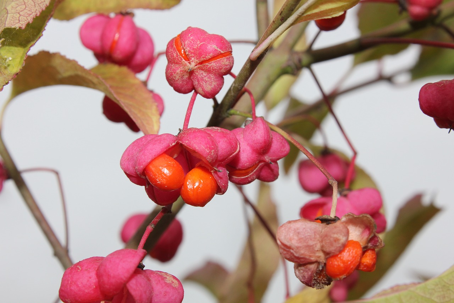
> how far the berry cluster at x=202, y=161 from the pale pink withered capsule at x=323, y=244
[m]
about 0.021 metres
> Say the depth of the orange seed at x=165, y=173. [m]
about 0.100 metres
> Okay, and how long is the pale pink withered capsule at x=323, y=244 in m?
about 0.014 metres
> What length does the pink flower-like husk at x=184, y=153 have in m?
about 0.016 metres
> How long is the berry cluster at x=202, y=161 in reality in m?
about 0.023 metres
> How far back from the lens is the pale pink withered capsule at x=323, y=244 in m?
about 0.104 metres
